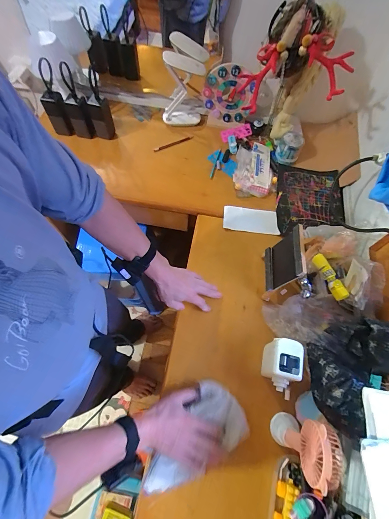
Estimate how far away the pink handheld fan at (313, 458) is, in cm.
47.3
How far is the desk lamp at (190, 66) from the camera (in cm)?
91.0
